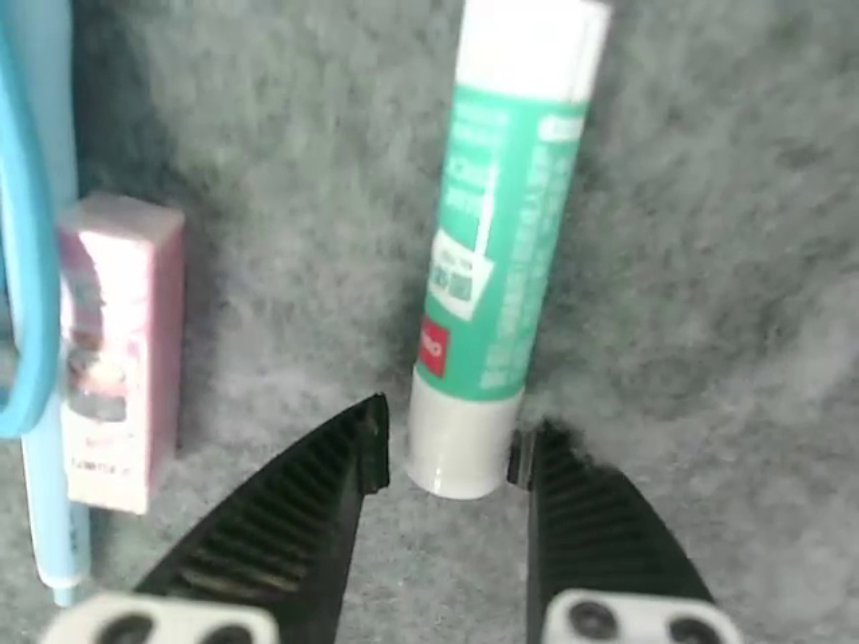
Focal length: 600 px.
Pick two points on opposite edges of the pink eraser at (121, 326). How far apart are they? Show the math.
Actual size ≈ 6.1 cm
Opposite edges: (121, 196), (121, 510)
Apparent size = 510 - 196 = 314 px
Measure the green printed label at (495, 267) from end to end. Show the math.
Actual size ≈ 5.0 cm
Opposite edges: (477, 400), (520, 99)
Apparent size = √((520 - 477)² + (400 - 99)²) = 304 px
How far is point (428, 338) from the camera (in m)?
0.106
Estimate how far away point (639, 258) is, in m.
0.109
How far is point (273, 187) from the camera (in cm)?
10.6
